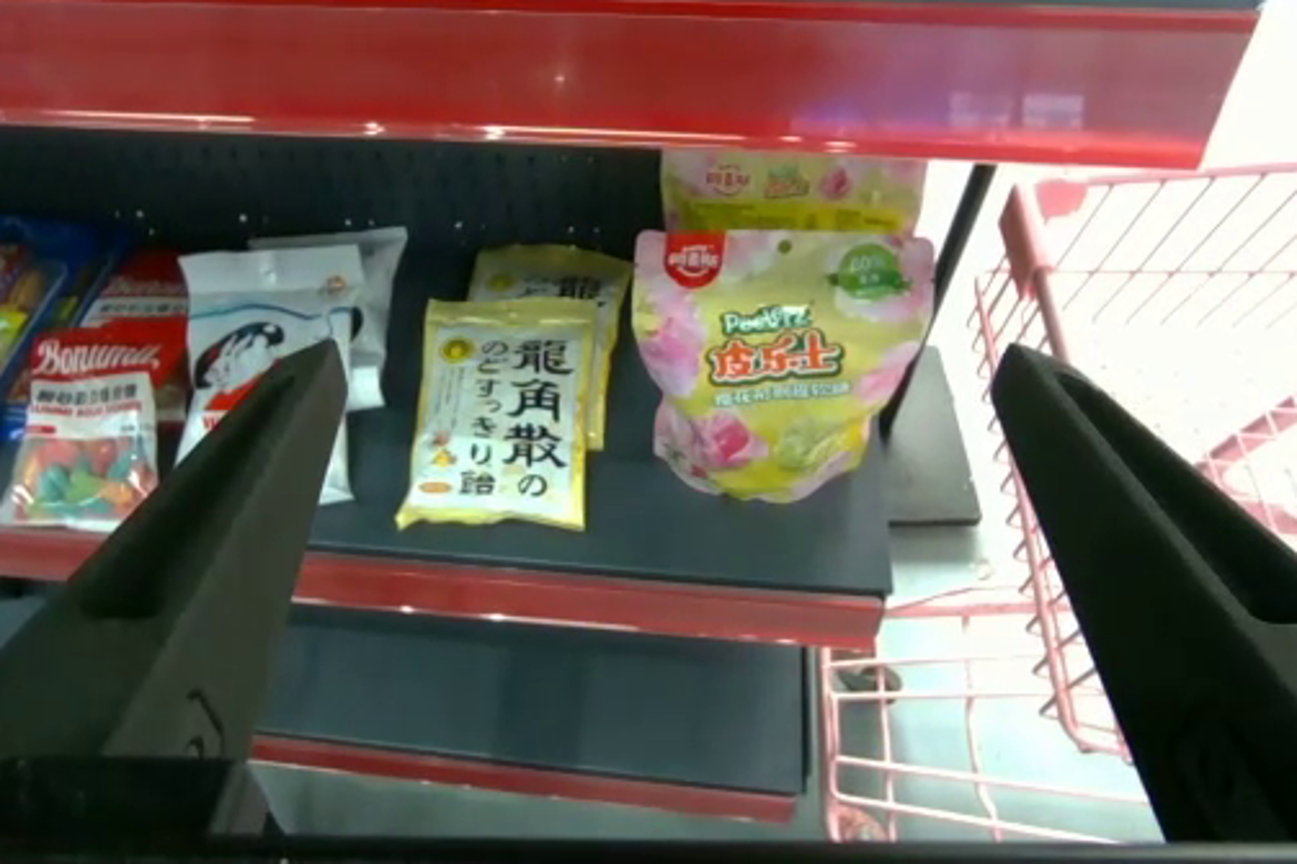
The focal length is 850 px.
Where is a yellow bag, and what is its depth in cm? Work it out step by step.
Pixel: (501, 413)
Opposite edges: (418, 403), (587, 426)
Apparent size = sqrt((587 - 418)^2 + (426 - 403)^2) = 171 px
Real size ≈ 12.7 cm
Distance from the camera = focal length * real size / apparent size = 850 * 12.7 / 171 = 63.1 cm
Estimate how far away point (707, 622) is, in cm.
59.4
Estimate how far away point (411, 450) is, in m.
0.64
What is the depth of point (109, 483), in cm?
61.1
